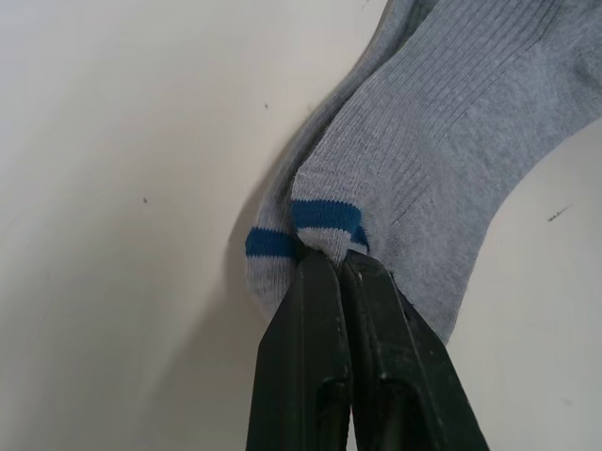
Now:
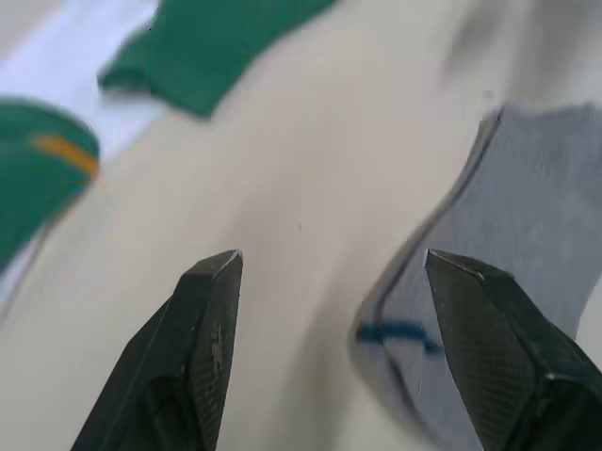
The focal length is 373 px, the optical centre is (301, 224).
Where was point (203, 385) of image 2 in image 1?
on the gripper
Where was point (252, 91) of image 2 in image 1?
out of view
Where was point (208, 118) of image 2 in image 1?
out of view
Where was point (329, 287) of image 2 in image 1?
[188, 207]
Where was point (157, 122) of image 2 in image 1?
out of view
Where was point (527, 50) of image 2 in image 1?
out of view
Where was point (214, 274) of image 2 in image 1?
on the gripper
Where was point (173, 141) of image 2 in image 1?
out of view
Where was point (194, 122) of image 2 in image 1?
out of view
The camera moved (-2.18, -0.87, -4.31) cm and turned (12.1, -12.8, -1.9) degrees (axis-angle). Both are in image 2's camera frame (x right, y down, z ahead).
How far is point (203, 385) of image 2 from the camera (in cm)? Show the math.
Same point in image 1: it moves with the camera, so can't triangulate
Depth ~ 6.4 cm
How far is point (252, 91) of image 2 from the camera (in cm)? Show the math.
Same point in image 1: out of view, so can't triangulate
Depth ~ 21.3 cm
